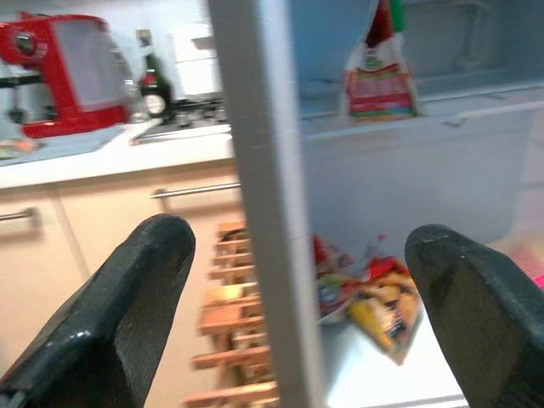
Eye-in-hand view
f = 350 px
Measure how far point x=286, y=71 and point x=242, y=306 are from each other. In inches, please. roughly 12.0 in
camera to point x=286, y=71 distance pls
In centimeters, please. roughly 15.8 cm
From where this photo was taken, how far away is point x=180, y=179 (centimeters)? roughly 62.5 cm
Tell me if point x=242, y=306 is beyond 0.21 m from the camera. yep
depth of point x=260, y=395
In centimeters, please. roughly 30.0 cm
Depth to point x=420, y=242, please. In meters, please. roughly 0.094 m
